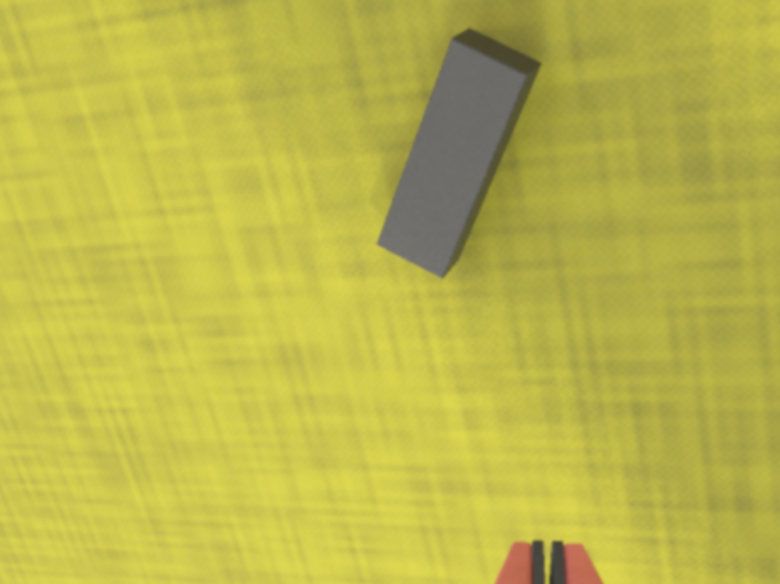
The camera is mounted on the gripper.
In the pointing direction, the distance still to close between the jaws and the block is 108 millimeters.
The approach-axis offset between the TCP and the point at 249,480 is 122 millimeters.
The off-center distance of the block from the gripper centerline is 16 millimeters left.
The point at 249,480 is positioned to the gripper's left.
